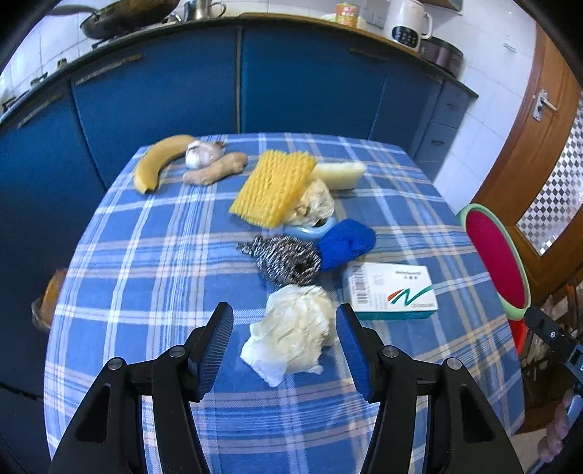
closer one (the steel scourer at <288, 259>, the crumpled white paper wad at <292, 330>): The crumpled white paper wad
the blue checked tablecloth at <146, 255> distance to camera: 20.2 centimetres
deeper of the spot at pixel <329, 313> and the spot at pixel <430, 212>: The spot at pixel <430, 212>
est. distance the blue checked tablecloth at <146, 255> to the crumpled white paper wad at <292, 330>: 17.3 centimetres
Euclidean the steel scourer at <288, 259>–the spot at pixel <343, 420>: 13.2 centimetres
deeper object, the spot at pixel <226, 329> vs the spot at pixel <153, 225>: The spot at pixel <153, 225>
viewer distance to the spot at pixel <223, 258>: 20.8 centimetres
